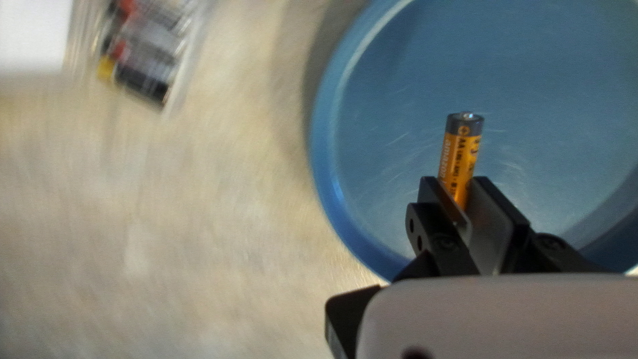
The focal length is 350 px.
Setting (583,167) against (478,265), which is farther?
(583,167)

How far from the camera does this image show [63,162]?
0.298 meters

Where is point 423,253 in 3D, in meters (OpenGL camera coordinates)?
(0.035, -0.022, -0.116)

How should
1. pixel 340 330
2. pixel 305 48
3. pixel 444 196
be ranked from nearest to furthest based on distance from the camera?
1. pixel 340 330
2. pixel 444 196
3. pixel 305 48

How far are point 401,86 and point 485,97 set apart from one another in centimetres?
5.5

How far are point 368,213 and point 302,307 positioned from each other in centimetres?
11.9

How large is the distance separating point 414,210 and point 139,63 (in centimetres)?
19.8

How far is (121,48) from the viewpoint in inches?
8.82

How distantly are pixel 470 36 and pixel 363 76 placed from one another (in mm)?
70

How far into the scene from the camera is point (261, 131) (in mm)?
263

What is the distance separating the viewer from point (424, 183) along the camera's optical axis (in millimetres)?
149

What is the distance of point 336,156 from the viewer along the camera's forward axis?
257 millimetres

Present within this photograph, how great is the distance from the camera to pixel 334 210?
258mm

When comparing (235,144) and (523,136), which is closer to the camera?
(523,136)

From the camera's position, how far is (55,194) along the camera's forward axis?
1.028 ft

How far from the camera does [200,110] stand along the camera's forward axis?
10.35 inches

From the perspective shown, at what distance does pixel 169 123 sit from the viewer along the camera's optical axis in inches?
10.65

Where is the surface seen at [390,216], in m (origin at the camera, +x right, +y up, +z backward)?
(0.057, -0.023, -0.273)

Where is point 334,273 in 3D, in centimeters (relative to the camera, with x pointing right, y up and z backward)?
(1.5, -7.6, -30.6)

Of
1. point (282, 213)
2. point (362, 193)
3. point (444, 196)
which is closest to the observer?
point (444, 196)

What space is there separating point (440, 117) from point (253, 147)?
0.138m

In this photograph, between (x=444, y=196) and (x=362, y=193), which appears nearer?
(x=444, y=196)

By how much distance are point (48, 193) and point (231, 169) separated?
0.177 metres
